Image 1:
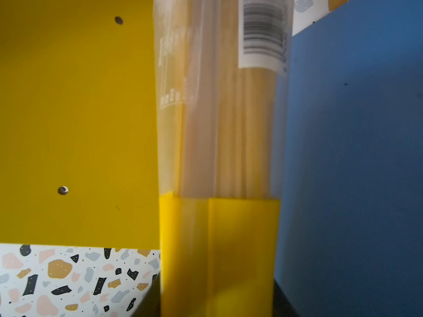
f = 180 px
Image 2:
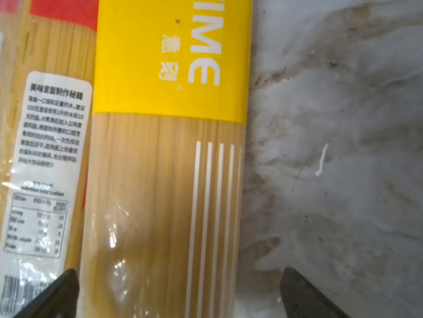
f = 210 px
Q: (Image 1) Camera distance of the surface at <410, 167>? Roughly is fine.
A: Close to 0.07 metres.
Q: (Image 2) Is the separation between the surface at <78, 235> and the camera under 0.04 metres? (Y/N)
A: N
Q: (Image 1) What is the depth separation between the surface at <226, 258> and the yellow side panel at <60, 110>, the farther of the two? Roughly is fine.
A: 0.07 metres more distance.
